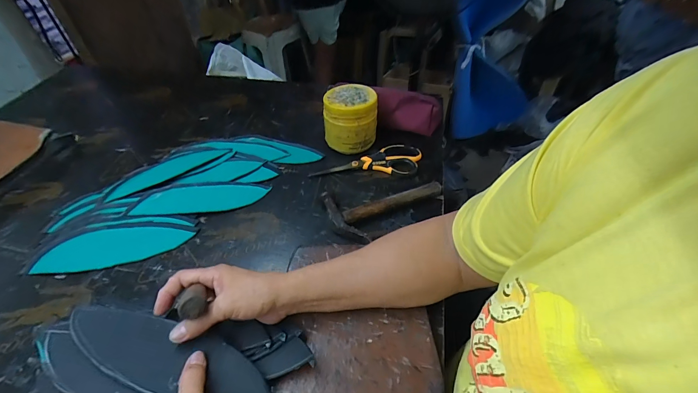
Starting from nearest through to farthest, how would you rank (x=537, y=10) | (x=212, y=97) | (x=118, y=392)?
(x=118, y=392), (x=212, y=97), (x=537, y=10)

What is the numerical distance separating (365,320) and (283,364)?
3.95 inches

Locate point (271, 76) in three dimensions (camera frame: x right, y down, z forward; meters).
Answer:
(-0.229, -0.356, 0.975)

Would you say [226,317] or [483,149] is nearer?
[226,317]

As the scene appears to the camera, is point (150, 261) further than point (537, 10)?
No

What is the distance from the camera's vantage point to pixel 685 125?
0.532 ft

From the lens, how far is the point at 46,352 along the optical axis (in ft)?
1.001

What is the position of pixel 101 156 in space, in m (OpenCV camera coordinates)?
(-0.480, -0.077, 0.638)

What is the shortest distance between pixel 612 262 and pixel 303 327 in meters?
0.298

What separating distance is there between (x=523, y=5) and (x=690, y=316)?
5.383ft

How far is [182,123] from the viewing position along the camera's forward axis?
70.9 centimetres

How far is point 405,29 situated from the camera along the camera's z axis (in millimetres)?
1672

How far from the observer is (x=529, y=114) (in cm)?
151.5

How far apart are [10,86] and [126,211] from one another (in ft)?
3.860

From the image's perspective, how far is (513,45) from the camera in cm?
155.4

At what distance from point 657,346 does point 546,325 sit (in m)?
0.060

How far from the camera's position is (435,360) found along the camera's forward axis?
346mm

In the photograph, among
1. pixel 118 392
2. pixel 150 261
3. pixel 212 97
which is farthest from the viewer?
pixel 212 97

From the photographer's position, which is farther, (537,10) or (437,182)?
(537,10)

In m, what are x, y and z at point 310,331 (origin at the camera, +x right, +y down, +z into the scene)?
(-0.044, 0.152, 0.372)

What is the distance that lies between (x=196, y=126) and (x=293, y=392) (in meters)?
0.572

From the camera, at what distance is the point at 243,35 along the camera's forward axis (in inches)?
65.46

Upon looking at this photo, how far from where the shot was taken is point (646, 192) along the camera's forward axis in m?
0.172
